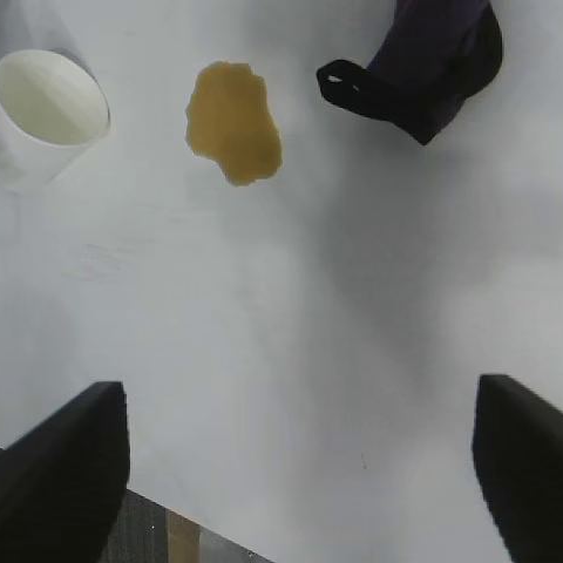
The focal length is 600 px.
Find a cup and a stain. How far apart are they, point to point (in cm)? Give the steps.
Cup: pixel (47, 110), depth ~ 41.7 cm
Stain: pixel (232, 131), depth ~ 33.9 cm
Gap in the image plane ~ 13.8 cm
Depth gap = 41.7 - 33.9 = 7.8 cm
Distance = sqrt(gap in the image plane**2 + depth gap**2) = sqrt(13.8**2 + 7.8**2) = 15.9 cm
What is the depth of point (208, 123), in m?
0.348
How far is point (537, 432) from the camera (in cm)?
9.5
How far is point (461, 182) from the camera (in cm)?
28.2
